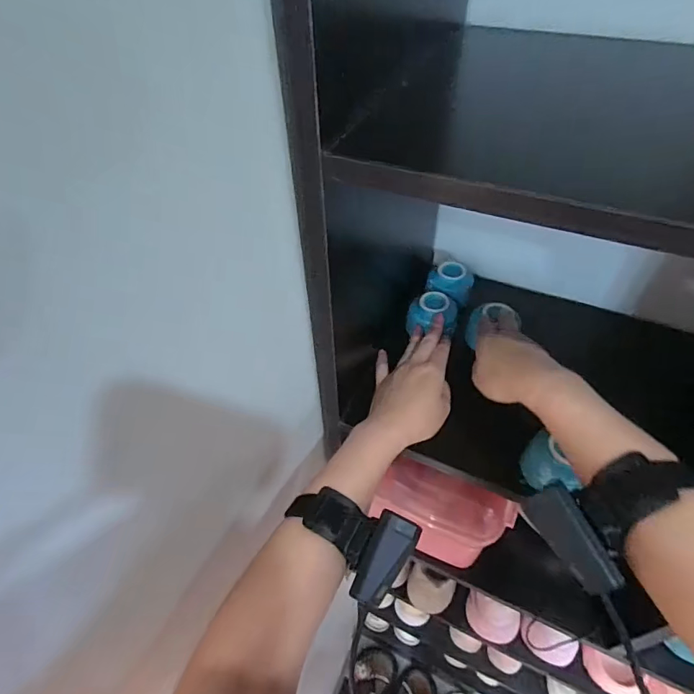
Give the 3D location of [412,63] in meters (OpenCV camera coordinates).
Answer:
(0.066, -0.285, 0.457)

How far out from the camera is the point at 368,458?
0.40 meters

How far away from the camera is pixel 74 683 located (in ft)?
0.89

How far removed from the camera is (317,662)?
1.18 meters

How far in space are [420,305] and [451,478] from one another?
27.8 cm

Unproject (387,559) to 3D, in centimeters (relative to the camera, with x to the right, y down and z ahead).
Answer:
(3.2, 16.5, 35.3)

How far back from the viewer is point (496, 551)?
67.2 cm

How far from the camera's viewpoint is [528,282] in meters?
0.64

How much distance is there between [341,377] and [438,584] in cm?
50.7

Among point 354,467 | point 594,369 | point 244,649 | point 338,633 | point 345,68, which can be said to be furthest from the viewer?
point 338,633

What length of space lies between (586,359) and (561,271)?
0.17 m

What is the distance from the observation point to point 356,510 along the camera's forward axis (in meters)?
0.36

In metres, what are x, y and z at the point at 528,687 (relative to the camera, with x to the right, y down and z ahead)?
(0.447, 0.842, 1.122)

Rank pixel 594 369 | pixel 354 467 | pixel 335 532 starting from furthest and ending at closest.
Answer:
1. pixel 594 369
2. pixel 354 467
3. pixel 335 532

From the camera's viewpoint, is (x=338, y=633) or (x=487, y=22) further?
(x=338, y=633)

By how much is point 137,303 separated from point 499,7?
18.00 inches

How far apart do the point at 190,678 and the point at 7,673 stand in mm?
108

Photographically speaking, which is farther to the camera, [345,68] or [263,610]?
[345,68]

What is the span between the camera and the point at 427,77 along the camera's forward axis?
46.8cm

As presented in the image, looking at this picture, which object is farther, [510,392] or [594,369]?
[594,369]

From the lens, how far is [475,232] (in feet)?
2.08

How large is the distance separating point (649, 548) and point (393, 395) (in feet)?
0.75

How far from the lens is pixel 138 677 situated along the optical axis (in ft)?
1.09
